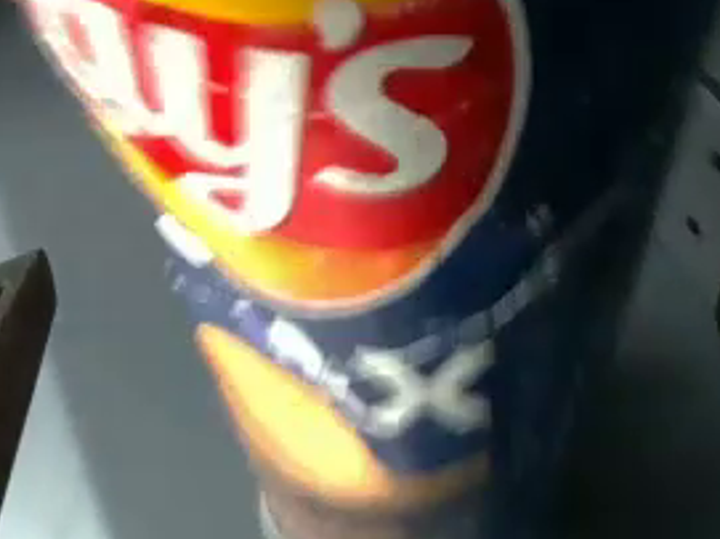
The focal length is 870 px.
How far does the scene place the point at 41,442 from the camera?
240 mm

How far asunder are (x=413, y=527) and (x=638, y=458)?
100 mm

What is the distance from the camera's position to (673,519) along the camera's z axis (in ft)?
0.70

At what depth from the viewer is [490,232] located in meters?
0.08

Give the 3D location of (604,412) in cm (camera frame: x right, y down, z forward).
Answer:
(6.5, 3.8, 23.1)

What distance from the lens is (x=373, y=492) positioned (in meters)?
0.13

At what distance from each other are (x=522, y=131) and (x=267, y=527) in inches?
6.72

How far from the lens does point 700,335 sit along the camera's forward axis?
0.24m

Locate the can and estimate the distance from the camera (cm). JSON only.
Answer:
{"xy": [336, 179], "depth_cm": 7.3}

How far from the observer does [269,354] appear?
10.4cm

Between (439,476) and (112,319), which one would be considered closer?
(439,476)

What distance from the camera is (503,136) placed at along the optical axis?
7.4 centimetres

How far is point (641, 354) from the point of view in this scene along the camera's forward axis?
0.24m

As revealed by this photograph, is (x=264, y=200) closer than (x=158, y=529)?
Yes

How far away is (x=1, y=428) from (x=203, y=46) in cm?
6.1

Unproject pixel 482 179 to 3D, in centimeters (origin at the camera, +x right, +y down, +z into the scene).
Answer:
(1.1, -0.8, 7.7)
